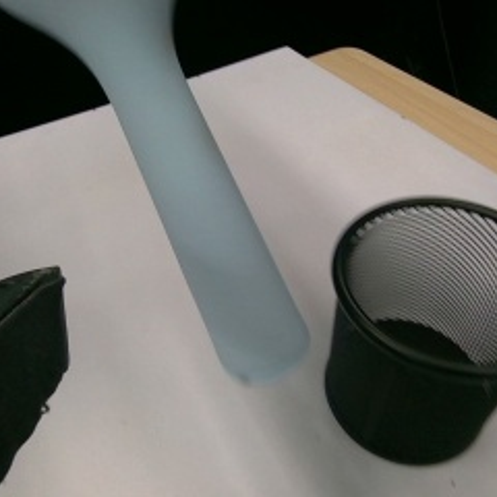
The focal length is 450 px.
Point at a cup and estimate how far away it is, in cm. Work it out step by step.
Position in the image: (433, 259)
Opposite edges: (353, 438), (486, 207)
Size in the image = sqrt((486 - 353)^2 + (438 - 207)^2) = 267 px
Actual size: about 12.6 cm
Depth = focal length * actual size / size in the image = 450 * 12.6 / 267 = 21.2 cm
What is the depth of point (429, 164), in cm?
36.9
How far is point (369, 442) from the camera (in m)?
0.22
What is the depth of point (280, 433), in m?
0.23
